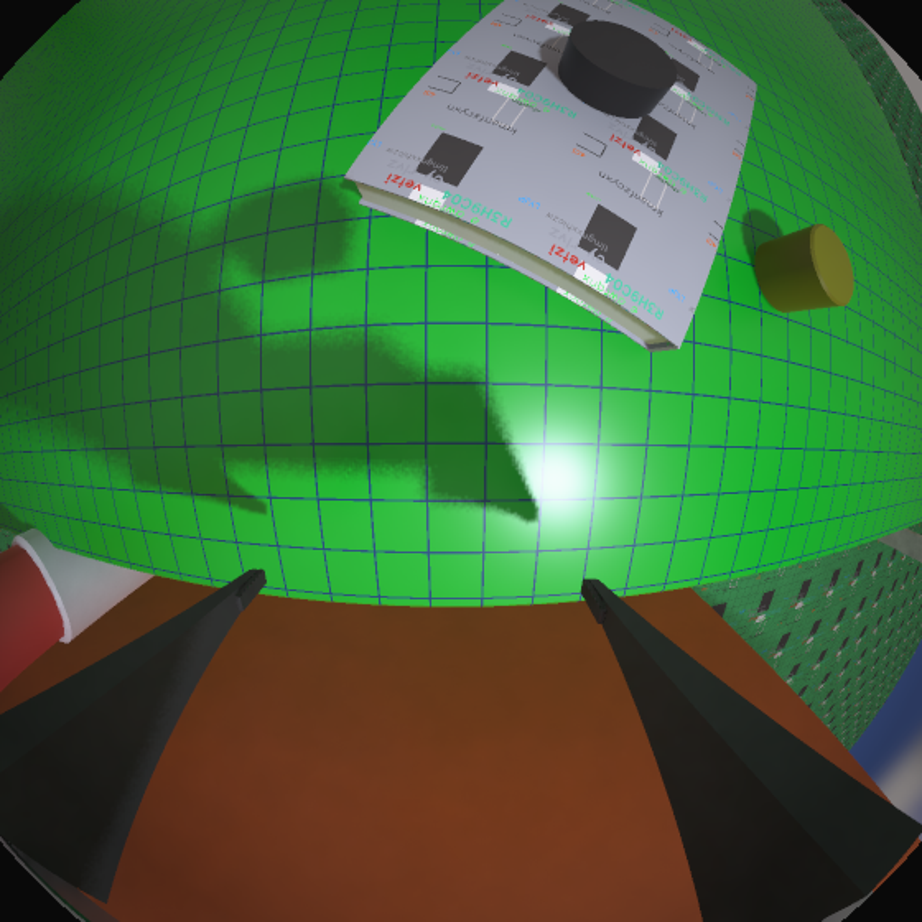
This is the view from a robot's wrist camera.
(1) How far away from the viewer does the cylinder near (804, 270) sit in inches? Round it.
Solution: 4 inches, roughly.
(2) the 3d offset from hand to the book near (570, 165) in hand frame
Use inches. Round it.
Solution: Should be 2 inches to the right, 5 inches up and 1 inch forward.
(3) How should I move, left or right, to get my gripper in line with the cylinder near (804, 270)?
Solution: Going by the photo, right.
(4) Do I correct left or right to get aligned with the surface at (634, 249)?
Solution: Right.
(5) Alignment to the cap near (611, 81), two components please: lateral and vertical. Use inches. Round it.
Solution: 2 inches to the right and 7 inches up should do it.
